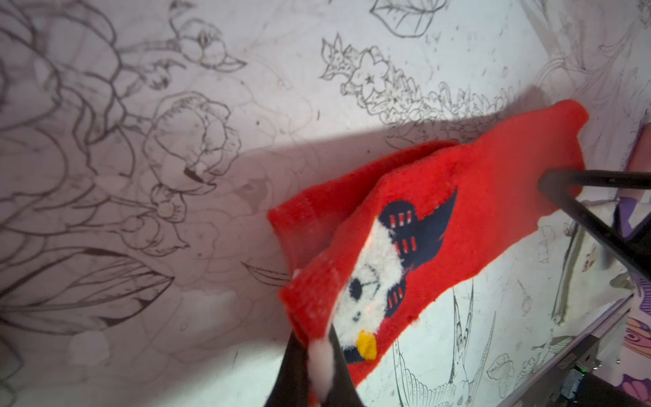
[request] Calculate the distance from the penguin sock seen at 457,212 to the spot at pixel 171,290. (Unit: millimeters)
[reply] 138 millimeters.
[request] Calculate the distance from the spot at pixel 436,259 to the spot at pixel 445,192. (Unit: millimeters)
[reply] 36 millimeters.
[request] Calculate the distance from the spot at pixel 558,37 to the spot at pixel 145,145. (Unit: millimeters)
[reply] 279 millimeters.
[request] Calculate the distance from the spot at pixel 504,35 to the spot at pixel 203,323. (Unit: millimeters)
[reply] 224 millimeters.
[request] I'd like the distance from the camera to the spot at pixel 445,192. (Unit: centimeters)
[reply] 11.3 centimeters.
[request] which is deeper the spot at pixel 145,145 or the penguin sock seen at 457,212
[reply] The penguin sock seen at 457,212.
